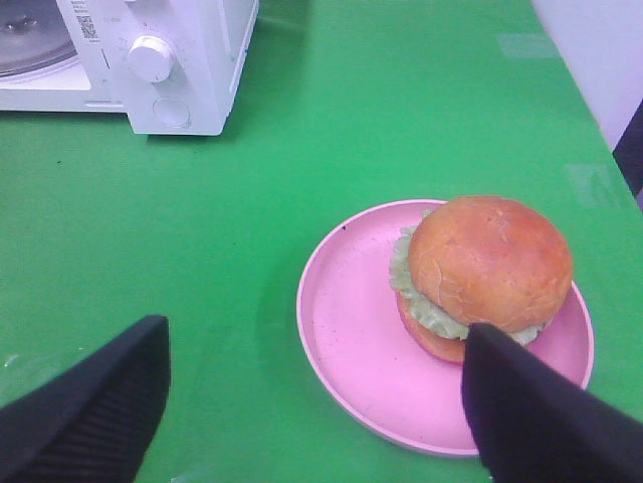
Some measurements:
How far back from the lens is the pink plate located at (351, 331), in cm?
37
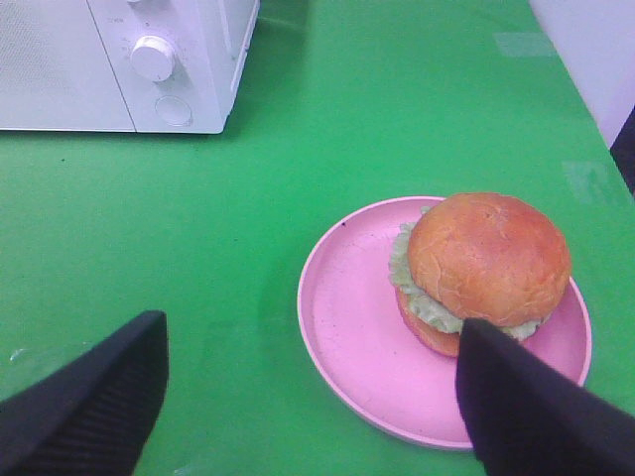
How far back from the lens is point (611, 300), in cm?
38
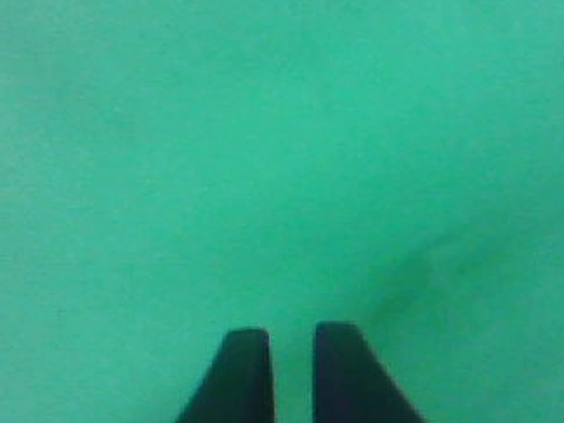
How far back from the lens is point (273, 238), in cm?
24
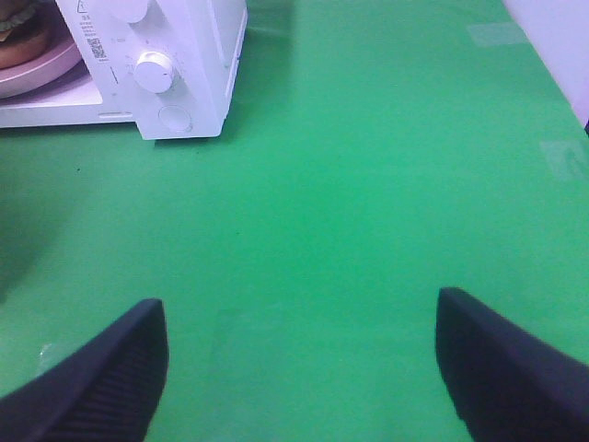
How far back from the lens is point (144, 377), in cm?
10
